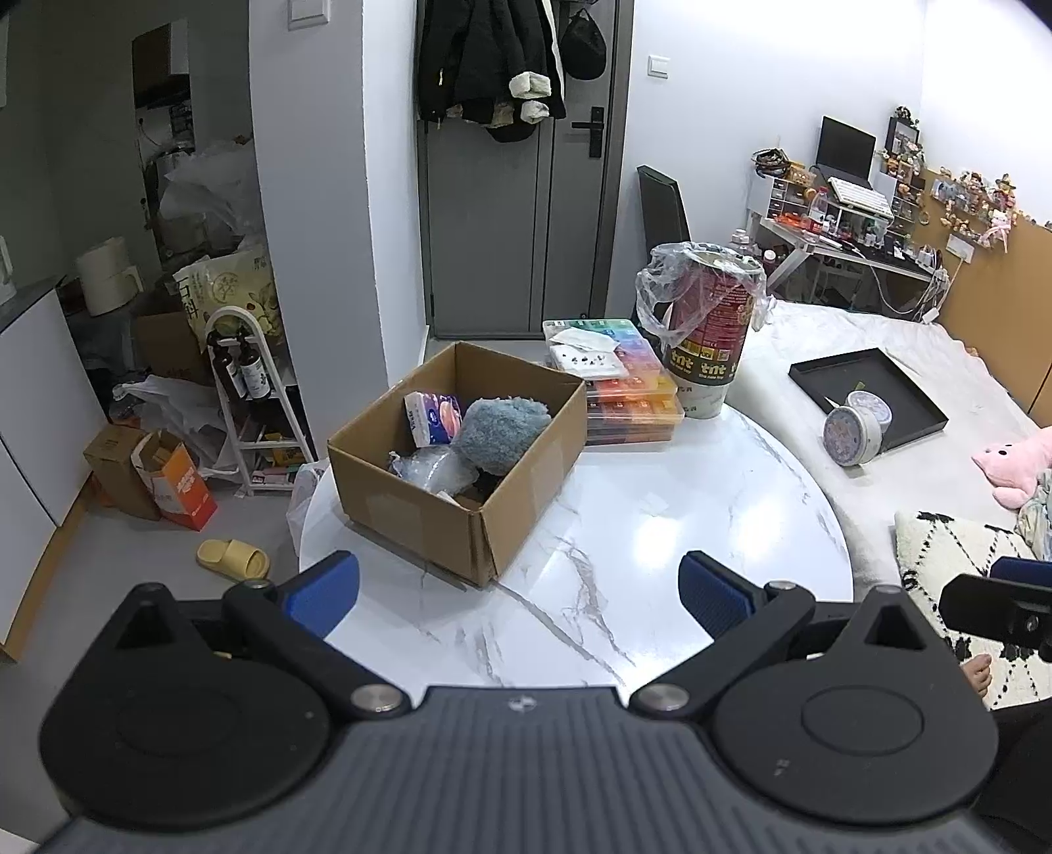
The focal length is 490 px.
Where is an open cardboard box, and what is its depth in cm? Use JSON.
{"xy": [421, 513], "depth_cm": 36.0}
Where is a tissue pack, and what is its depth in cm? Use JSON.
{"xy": [431, 418], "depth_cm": 45.8}
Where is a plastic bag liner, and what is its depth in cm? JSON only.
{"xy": [662, 287], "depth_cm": 52.6}
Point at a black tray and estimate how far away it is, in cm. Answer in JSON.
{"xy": [905, 403], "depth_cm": 107.1}
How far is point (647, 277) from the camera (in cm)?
54.0
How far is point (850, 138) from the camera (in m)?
1.501
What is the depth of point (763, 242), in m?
1.771
